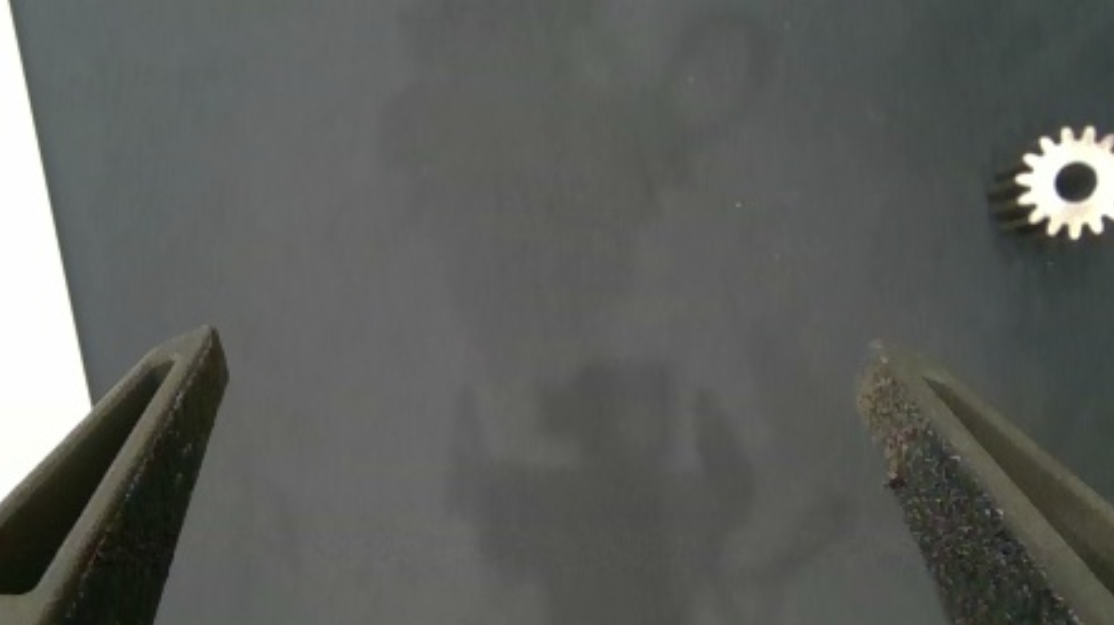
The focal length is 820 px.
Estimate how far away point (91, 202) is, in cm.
39.3
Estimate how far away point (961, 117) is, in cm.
33.7
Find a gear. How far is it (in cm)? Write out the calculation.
Position in the image: (1074, 180)
Endpoints: (1058, 235), (1093, 130)
Apparent span = sqrt((1093 - 1058)^2 + (235 - 130)^2) = 111 px
Real span: about 4.2 cm
Depth = focal length * real span / apparent span = 820 * 4.2 / 111 = 31.0 cm
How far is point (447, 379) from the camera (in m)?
0.38
